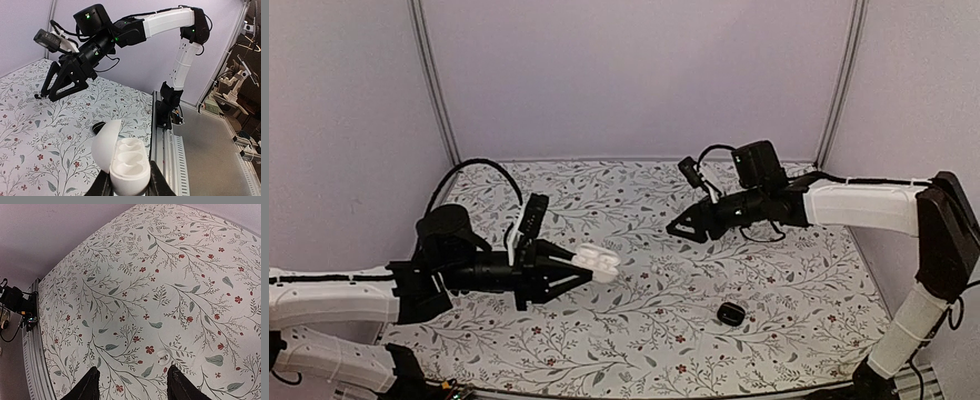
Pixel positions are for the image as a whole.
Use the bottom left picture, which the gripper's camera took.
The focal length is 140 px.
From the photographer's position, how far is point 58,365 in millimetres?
308

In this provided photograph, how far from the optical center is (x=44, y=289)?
1.706ft

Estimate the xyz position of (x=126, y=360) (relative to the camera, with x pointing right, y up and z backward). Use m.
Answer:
(-0.008, -0.113, -0.252)

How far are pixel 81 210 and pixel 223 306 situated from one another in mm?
671

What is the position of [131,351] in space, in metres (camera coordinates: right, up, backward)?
(0.000, -0.097, -0.257)

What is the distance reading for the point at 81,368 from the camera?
27.9cm

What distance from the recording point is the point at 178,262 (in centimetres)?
31.4

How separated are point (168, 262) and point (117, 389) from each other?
305 millimetres

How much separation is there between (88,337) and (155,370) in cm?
17.3

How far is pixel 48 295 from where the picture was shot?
48.2 cm

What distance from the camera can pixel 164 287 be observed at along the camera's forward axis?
29.7 cm

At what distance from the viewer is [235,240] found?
0.903 ft

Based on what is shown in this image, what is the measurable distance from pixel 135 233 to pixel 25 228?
1.626ft

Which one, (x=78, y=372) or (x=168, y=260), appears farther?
(x=168, y=260)

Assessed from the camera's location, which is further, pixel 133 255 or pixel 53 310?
pixel 53 310

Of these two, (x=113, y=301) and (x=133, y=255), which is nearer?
(x=113, y=301)

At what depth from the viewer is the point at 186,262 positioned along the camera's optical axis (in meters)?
0.305
